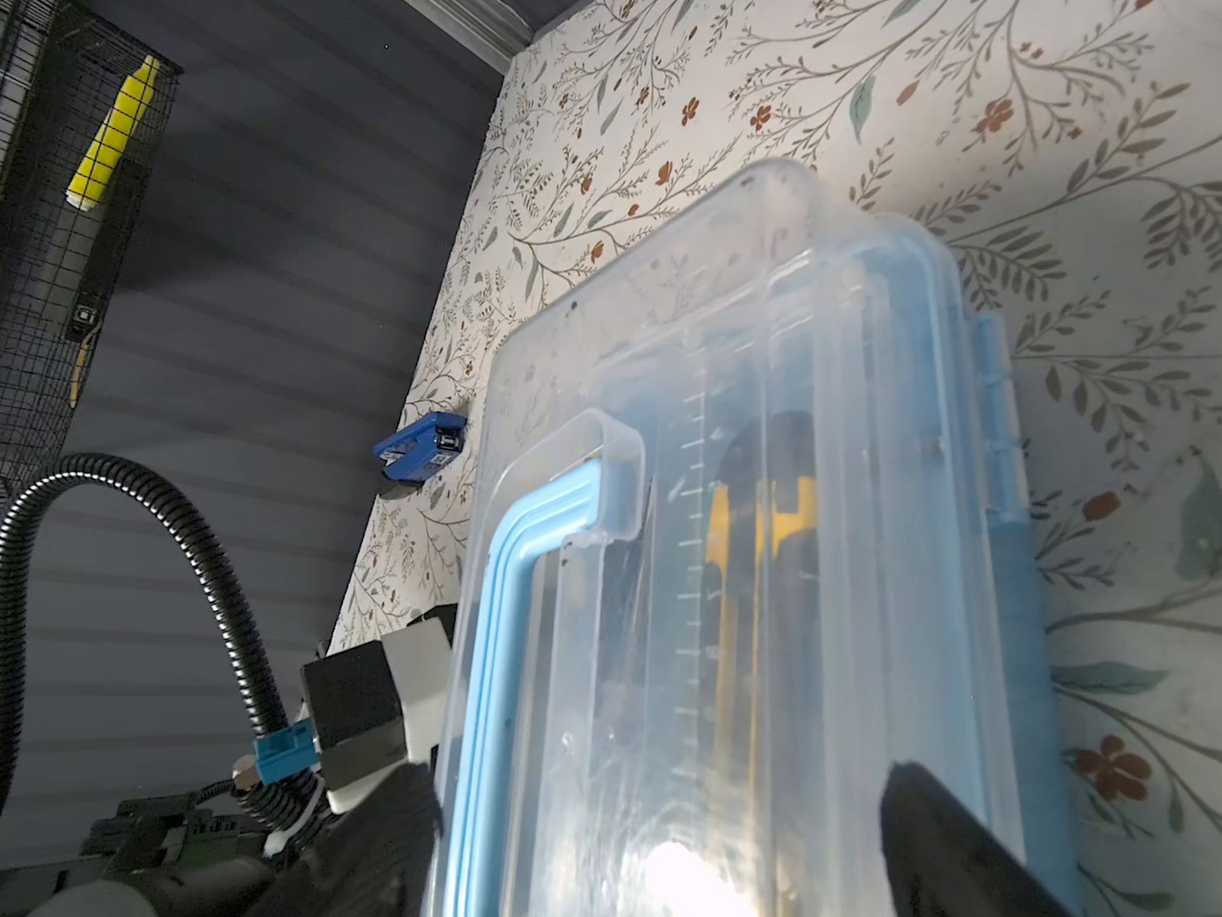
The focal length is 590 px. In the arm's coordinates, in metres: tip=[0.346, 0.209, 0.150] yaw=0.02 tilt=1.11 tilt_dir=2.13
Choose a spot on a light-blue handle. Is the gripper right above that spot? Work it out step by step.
Light-blue handle: at (553, 522)
Going straight down, the gripper lands at: (973, 765)
Error right in the image ≈ -0.074 m
Error up in the image ≈ 0.067 m
Image right, in the arm's axes = (cos(yaw), sin(yaw)) = (cos(0.02), sin(0.02)) = (1.000, 0.020)
Image up, in the arm's axes = (-sin(yaw), cos(yaw)) = (-0.020, 1.000)
Move = error right · image right + error up · image up = -0.074 · (1.000, 0.020) + 0.067 · (-0.020, 1.000) = (-0.075, 0.066) m
New position = tip + move = (0.346, 0.209) + (-0.075, 0.066) = (0.271, 0.275) m
Distance to move = √((-0.075)² + 0.066²) = 0.100 m
Lined up (within 0.02 m)? 0.100 ≥ 0.02, so no
